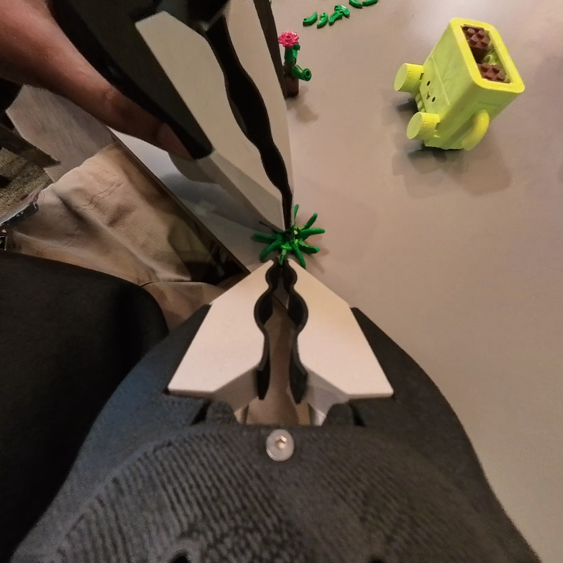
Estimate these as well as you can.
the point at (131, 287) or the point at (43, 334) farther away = the point at (131, 287)
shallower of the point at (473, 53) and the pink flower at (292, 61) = the point at (473, 53)
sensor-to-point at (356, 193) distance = 17.2 cm
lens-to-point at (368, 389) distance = 6.5 cm
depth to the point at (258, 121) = 11.8 cm
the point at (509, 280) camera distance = 14.6 cm
